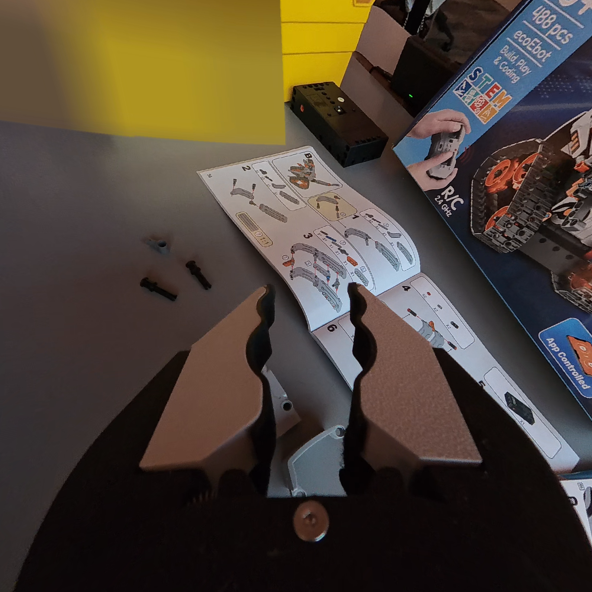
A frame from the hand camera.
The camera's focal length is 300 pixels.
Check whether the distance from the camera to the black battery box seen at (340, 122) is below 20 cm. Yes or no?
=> no
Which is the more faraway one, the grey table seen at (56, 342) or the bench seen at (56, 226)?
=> the bench
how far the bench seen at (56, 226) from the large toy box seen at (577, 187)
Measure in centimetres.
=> around 36.9 cm
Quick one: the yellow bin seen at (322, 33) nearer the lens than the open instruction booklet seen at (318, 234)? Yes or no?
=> no
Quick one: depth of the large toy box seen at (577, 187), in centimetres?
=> around 20.1 cm
